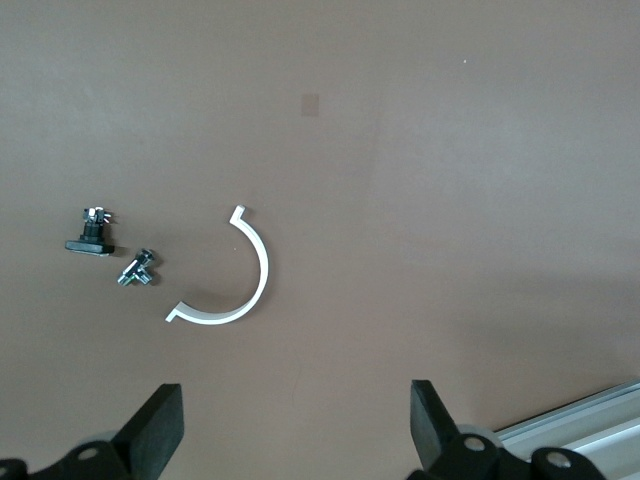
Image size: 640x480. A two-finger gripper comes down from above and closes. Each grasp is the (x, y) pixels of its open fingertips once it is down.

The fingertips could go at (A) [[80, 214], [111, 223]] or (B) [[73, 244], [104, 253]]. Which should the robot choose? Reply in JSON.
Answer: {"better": "A", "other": "finger_hits_object"}

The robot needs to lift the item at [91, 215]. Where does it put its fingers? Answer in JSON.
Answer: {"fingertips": [[90, 201], [98, 259]]}

